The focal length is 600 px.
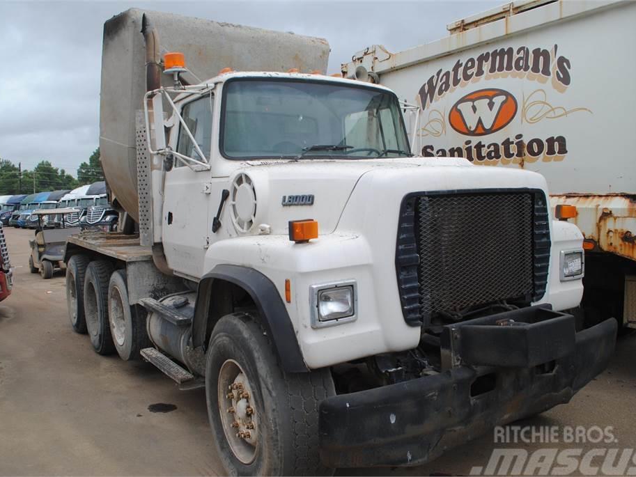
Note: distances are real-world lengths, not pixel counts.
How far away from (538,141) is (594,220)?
3.31 ft

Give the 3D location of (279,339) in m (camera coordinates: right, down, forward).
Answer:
(-0.19, 0.49, 2.93)

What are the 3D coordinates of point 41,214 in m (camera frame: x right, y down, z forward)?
(-6.63, -0.57, 14.22)

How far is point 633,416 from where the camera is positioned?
4.61 meters

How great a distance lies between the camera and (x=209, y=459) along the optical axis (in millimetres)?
3944

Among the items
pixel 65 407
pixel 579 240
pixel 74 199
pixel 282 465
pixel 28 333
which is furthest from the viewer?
pixel 74 199

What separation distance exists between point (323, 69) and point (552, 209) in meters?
2.91

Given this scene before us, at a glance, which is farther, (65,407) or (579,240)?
(65,407)

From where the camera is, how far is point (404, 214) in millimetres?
3097

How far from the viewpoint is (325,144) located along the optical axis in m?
4.31

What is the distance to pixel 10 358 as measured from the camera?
6.46m

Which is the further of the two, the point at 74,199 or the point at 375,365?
the point at 74,199

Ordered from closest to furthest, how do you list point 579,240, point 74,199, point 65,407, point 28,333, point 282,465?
point 282,465
point 579,240
point 65,407
point 28,333
point 74,199

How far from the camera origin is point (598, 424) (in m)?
4.45

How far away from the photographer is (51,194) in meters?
39.1

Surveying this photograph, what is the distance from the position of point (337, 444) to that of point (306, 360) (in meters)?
0.41

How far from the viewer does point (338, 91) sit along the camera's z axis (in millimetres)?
4668

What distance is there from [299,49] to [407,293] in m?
4.12

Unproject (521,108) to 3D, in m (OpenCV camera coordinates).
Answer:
(1.94, -1.24, 5.73)

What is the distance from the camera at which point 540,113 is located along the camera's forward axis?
5560 mm

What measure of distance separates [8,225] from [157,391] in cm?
4222

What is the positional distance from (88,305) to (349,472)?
4355 millimetres

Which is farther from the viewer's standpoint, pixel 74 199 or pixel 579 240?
pixel 74 199
